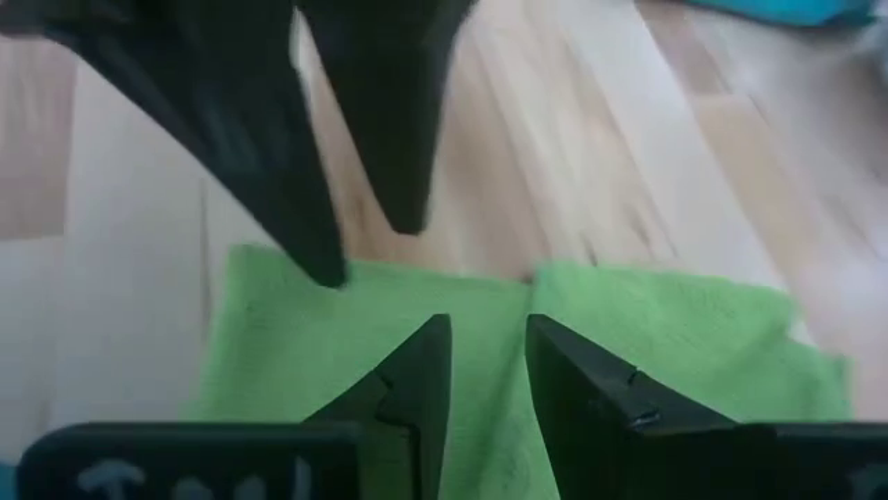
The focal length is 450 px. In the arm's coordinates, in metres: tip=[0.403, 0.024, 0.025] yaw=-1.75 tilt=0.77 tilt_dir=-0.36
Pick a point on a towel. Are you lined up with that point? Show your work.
Towel: at (303, 335)
Spot straight below the gripper: (456, 357)
Offset right in the picture ≈ -0.049 m
Offset up in the picture ≈ 0.005 m
Picture right, in the arm's axes = (cos(yaw), sin(yaw)) = (cos(-1.75), sin(-1.75)) = (-0.178, -0.984)
Picture up, in the arm's axes = (-sin(yaw), cos(yaw)) = (0.984, -0.178)
Move = offset right × picture right + offset up × picture up = -0.049 × (-0.178, -0.984) + 0.005 × (0.984, -0.178) = (0.014, 0.047) m
New position = tip + move = (0.403, 0.024) + (0.014, 0.047) = (0.417, 0.071) m
Length of the move = √(0.014² + 0.047²) = 0.049 m
Lined up (within 0.02 m)? 0.049 ≥ 0.02, so no
